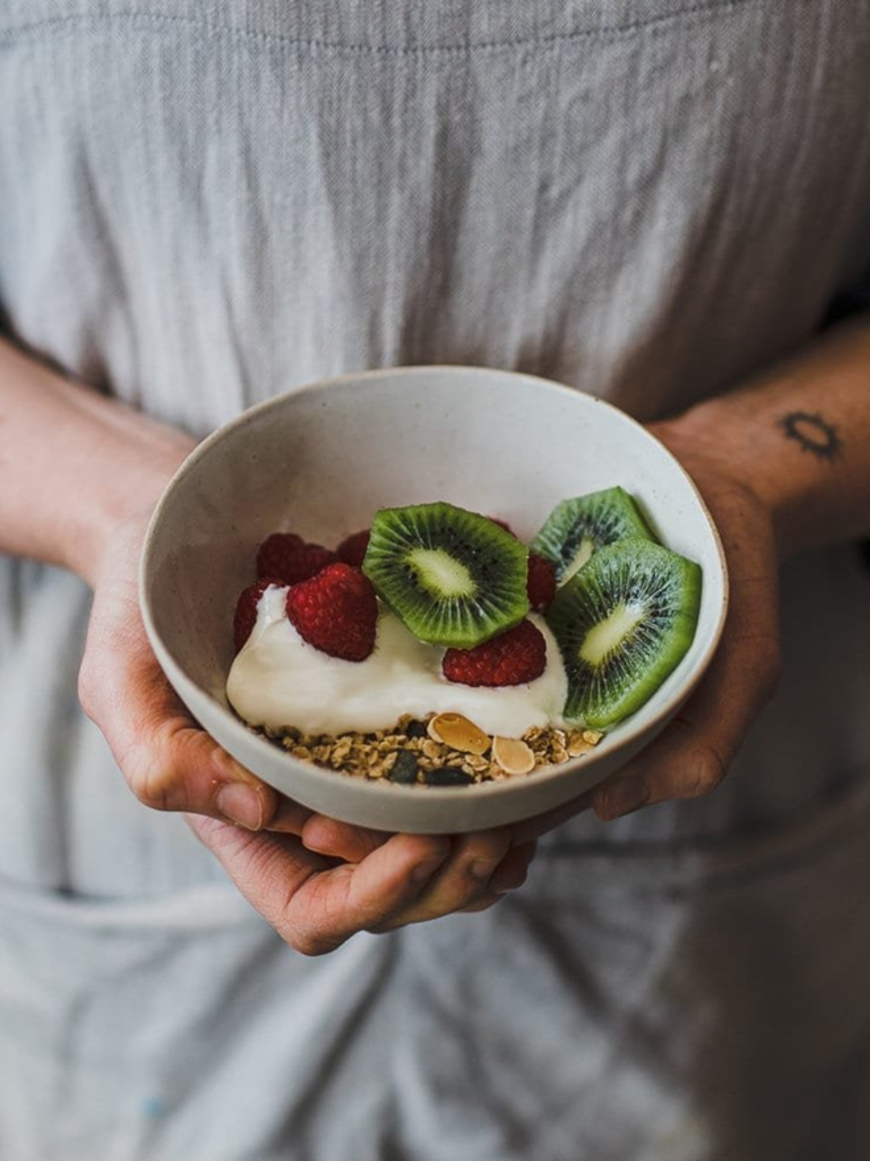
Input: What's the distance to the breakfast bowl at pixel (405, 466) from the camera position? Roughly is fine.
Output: Roughly 51 centimetres.
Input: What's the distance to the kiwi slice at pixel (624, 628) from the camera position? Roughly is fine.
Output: Roughly 46 centimetres.
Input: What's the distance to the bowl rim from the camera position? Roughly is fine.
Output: Roughly 39 centimetres.
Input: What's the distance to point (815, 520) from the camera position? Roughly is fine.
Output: Roughly 53 centimetres.
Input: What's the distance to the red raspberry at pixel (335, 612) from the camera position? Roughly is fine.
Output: Roughly 44 centimetres.
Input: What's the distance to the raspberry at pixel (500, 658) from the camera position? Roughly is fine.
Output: Roughly 45 centimetres.
